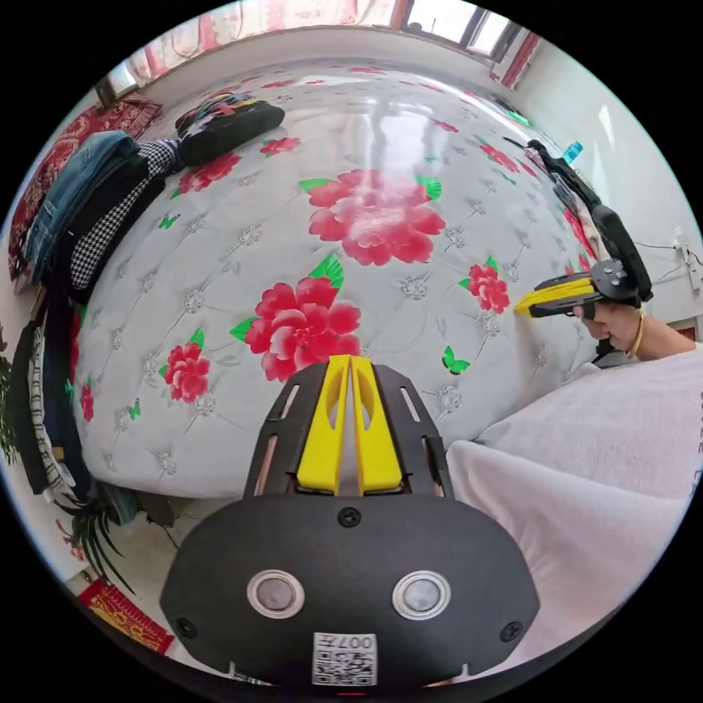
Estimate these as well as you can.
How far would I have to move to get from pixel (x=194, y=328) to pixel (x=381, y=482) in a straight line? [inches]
roughly 11.6in
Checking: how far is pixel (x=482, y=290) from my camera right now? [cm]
roughly 26.5cm
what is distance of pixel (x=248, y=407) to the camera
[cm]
roughly 22.4cm
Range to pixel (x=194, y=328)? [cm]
roughly 23.0cm
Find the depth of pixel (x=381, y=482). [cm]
roughly 6.0cm
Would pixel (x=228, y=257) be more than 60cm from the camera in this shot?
no
